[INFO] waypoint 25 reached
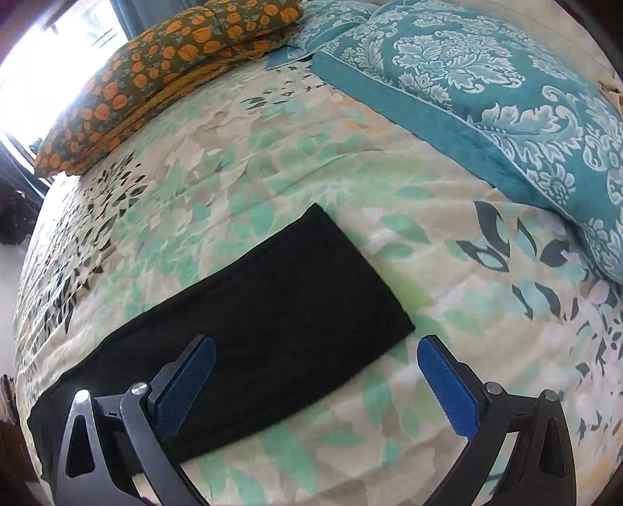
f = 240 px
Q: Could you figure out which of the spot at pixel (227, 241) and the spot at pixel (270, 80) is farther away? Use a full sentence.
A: Of the spot at pixel (227, 241) and the spot at pixel (270, 80), the more remote from the camera is the spot at pixel (270, 80).
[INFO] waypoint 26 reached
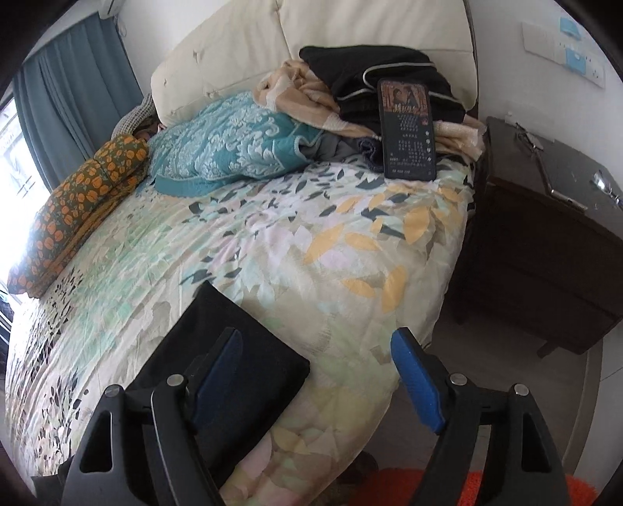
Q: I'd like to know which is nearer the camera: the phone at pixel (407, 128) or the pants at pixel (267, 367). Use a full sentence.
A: The phone at pixel (407, 128) and the pants at pixel (267, 367) differ in depth, and the closer of them is the pants.
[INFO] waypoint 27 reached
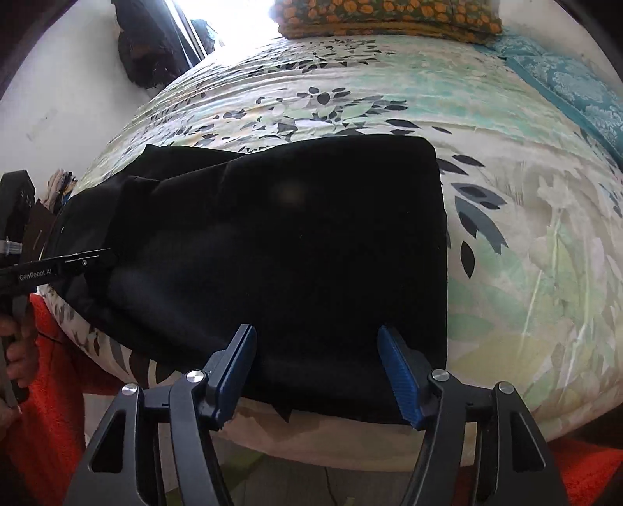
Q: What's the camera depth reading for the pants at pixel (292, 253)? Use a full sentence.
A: Relative to the camera, the pants at pixel (292, 253) sit at a depth of 13.7 centimetres.
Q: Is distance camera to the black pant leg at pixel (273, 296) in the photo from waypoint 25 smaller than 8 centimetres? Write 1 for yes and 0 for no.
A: 0
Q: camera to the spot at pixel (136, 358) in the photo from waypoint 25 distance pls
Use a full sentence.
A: The spot at pixel (136, 358) in the photo from waypoint 25 appears at a camera distance of 18.0 centimetres.
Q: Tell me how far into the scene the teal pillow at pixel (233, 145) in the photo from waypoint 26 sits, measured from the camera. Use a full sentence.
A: Seen from the camera, the teal pillow at pixel (233, 145) in the photo from waypoint 26 lies at a depth of 36.5 centimetres.
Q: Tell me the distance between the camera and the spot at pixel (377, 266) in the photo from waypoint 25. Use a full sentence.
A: The camera is separated from the spot at pixel (377, 266) in the photo from waypoint 25 by 17.4 centimetres.
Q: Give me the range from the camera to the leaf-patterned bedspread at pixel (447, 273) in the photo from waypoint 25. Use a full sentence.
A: Along the camera's viewing axis, the leaf-patterned bedspread at pixel (447, 273) in the photo from waypoint 25 is 15.8 centimetres out.
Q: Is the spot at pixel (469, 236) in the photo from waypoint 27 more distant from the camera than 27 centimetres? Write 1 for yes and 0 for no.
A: 0
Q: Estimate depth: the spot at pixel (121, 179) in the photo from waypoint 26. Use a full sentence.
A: The z-distance from the camera to the spot at pixel (121, 179) in the photo from waypoint 26 is 71.8 centimetres.
